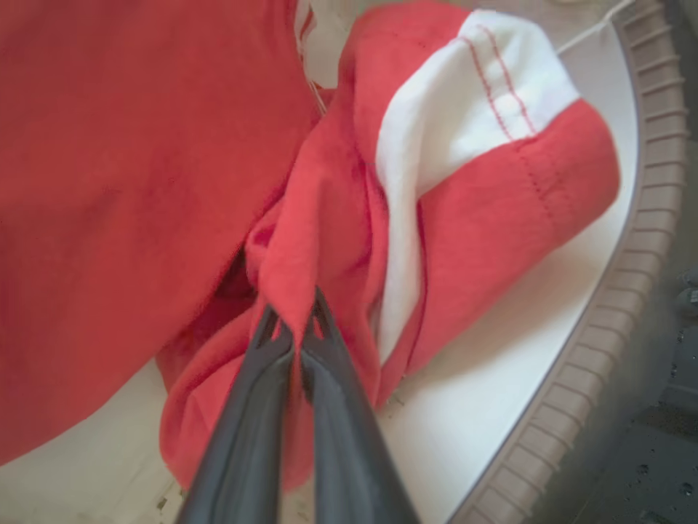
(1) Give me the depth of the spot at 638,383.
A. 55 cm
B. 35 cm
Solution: B. 35 cm
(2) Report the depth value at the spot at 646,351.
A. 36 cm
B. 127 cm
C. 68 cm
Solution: A. 36 cm
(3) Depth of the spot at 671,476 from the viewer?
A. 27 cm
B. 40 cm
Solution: A. 27 cm
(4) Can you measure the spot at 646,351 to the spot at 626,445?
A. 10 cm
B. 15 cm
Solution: A. 10 cm
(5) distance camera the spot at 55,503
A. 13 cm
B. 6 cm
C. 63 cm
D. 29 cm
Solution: A. 13 cm
